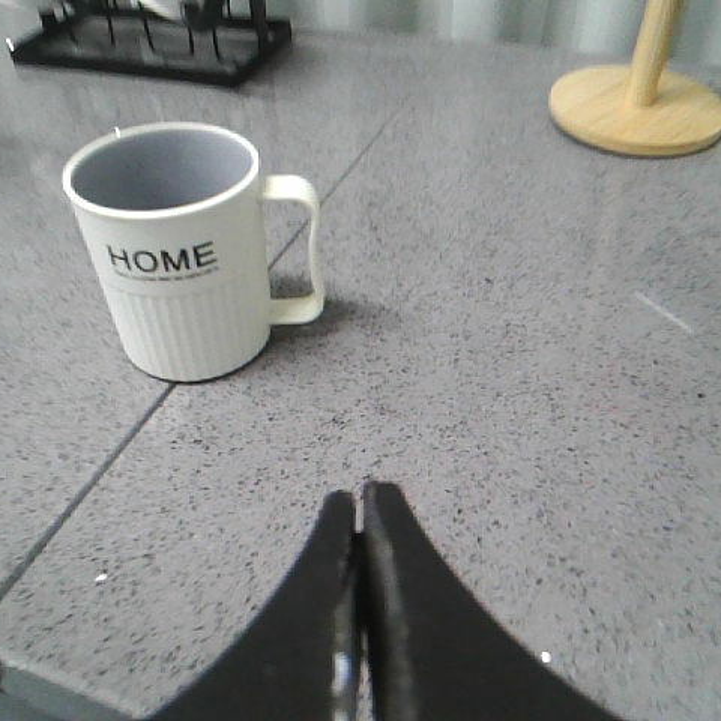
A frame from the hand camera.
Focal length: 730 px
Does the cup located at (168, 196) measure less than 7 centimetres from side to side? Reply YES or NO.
NO
